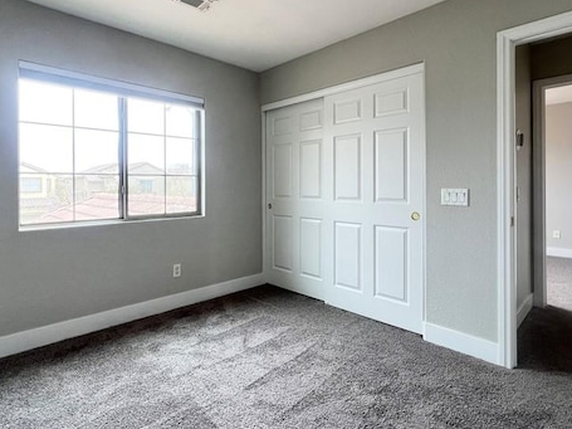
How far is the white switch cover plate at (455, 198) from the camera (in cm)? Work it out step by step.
Opposite edges: (440, 197), (469, 197)
True span: about 21.4 cm
Span in the image = 469 - 440 = 29 px
Focal length: about 330 px
Distance from the camera = focal length * true span / span in the image = 330 * 21.4 / 29 = 243.5 cm
